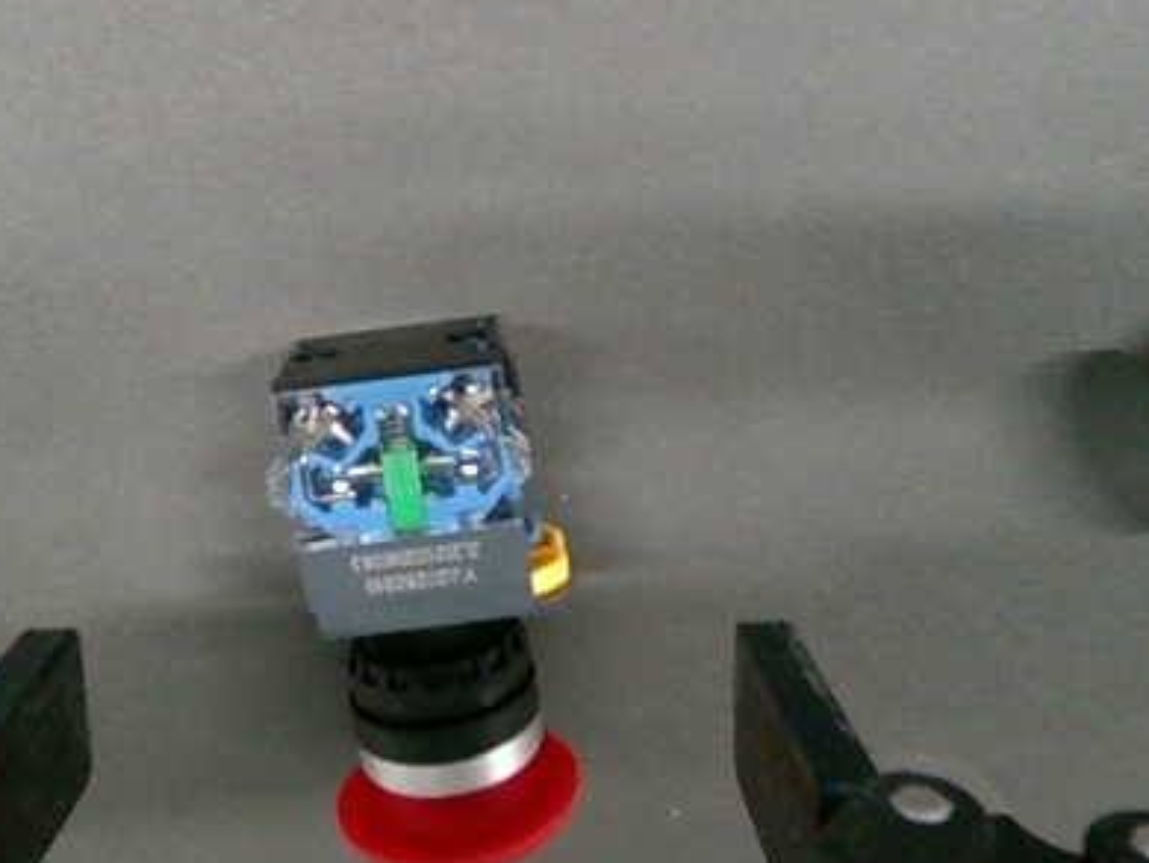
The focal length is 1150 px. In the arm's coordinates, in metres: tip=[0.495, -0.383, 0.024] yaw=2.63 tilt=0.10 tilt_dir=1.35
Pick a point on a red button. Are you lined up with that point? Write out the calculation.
Red button: at (416, 584)
Spot straight below the gripper: (415, 685)
Offset right in the picture ≈ 0.001 m
Offset up in the picture ≈ 0.017 m
Picture right, in the arm's axes = (cos(yaw), sin(yaw)) = (cos(2.63), sin(2.63)) = (-0.872, 0.490)
Picture up, in the arm's axes = (-sin(yaw), cos(yaw)) = (-0.490, -0.872)
Move = offset right × picture right + offset up × picture up = 0.001 × (-0.872, 0.490) + 0.017 × (-0.490, -0.872) = (-0.009, -0.014) m
New position = tip + move = (0.495, -0.383) + (-0.009, -0.014) = (0.486, -0.397) m
Distance to move = √((-0.009)² + (-0.014)²) = 0.017 m
Lined up (within 0.02 m)? 0.017 < 0.02, so yes
